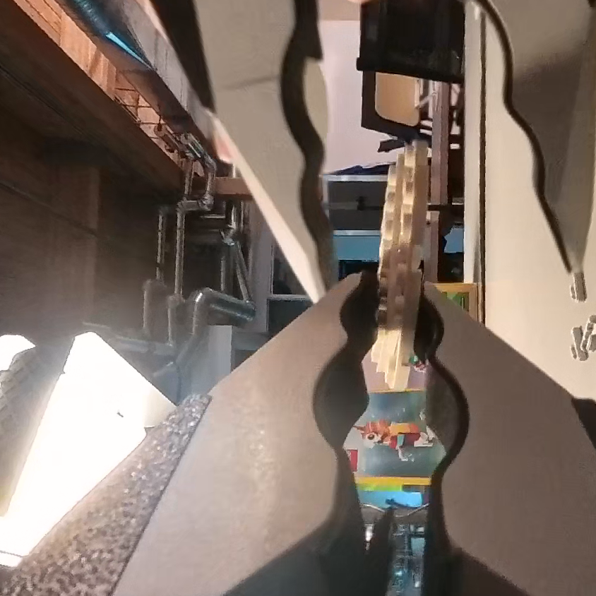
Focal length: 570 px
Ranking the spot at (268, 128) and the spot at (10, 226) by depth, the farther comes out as the spot at (10, 226).
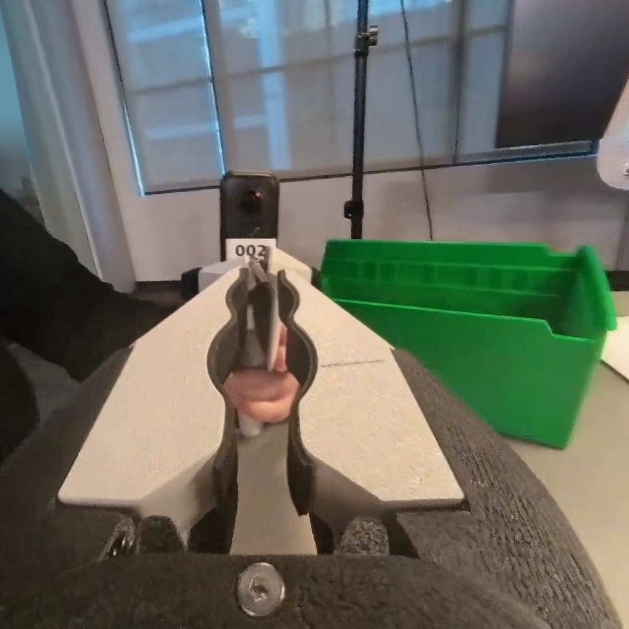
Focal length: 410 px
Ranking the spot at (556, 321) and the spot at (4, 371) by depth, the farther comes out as the spot at (556, 321).
